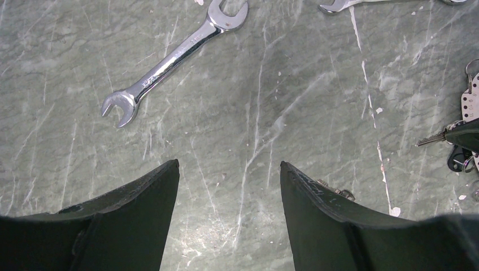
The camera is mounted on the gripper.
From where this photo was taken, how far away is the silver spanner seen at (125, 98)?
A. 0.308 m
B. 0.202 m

A.

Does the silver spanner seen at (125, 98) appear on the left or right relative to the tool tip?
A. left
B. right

A.

